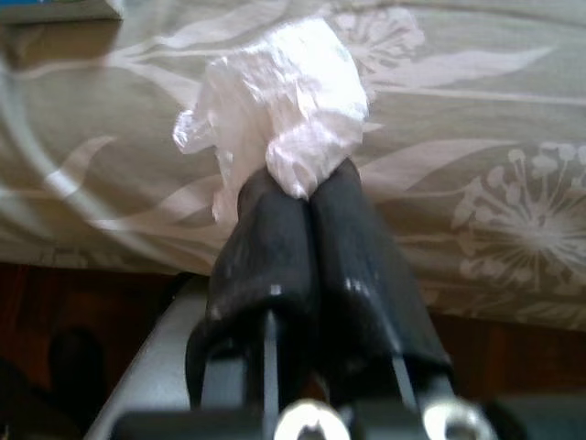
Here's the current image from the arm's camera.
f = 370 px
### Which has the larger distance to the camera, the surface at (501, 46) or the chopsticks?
This photo doesn't show any chopsticks.

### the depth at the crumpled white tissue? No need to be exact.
0.08 metres

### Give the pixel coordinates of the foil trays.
I can't tell, because I don't see any foil trays.

